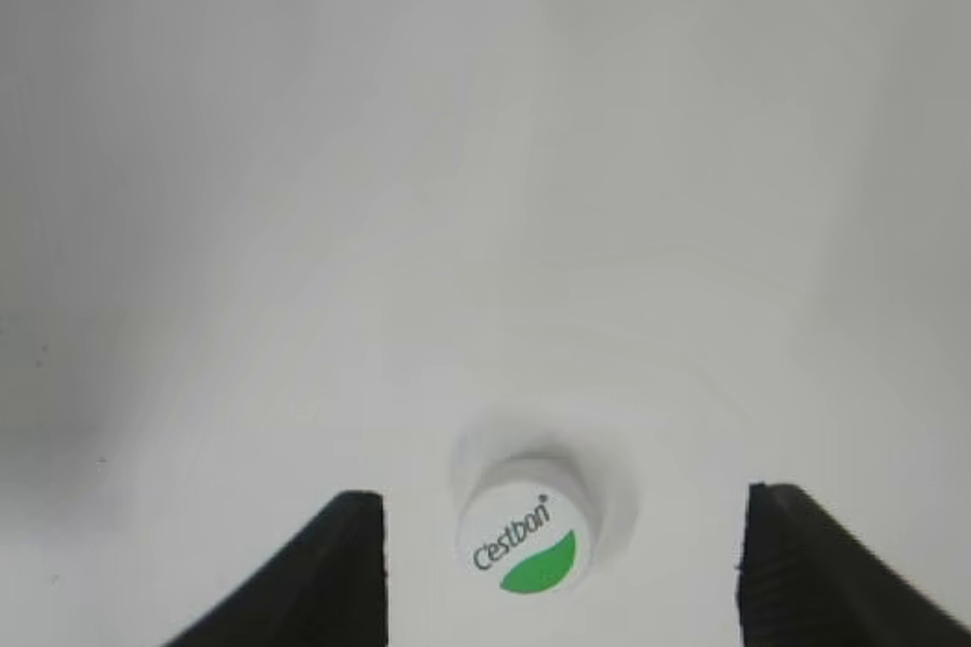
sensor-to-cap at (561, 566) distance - 200 mm
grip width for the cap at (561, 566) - 30 mm
